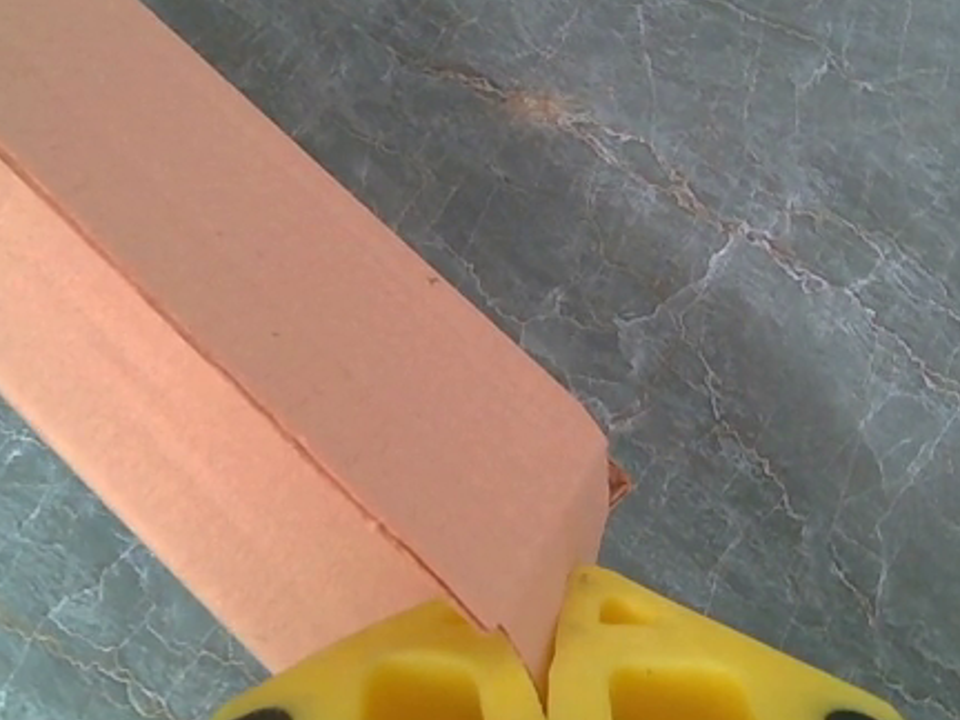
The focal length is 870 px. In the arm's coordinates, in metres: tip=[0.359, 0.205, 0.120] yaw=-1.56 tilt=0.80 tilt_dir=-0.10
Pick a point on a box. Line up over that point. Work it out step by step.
Box: pixel (170, 274)
Where the gripper would land: (500, 606)
Offset right in the image ≈ -0.041 m
Offset up in the image ≈ 0.032 m
Image right, in the arm's axes = (cos(yaw), sin(yaw)) = (cos(-1.56), sin(-1.56)) = (0.011, -1.000)
Image up, in the arm's axes = (-sin(yaw), cos(yaw)) = (1.000, 0.011)
Move = offset right · image right + offset up · image up = -0.041 · (0.011, -1.000) + 0.032 · (1.000, 0.011) = (0.032, 0.041) m
Target = tip + move = (0.359, 0.205) + (0.032, 0.041) = (0.391, 0.246) m
Length of the move = √(0.032² + 0.041²) = 0.052 m
Already lined up (within 0.02 m)? 0.052 ≥ 0.02, so no
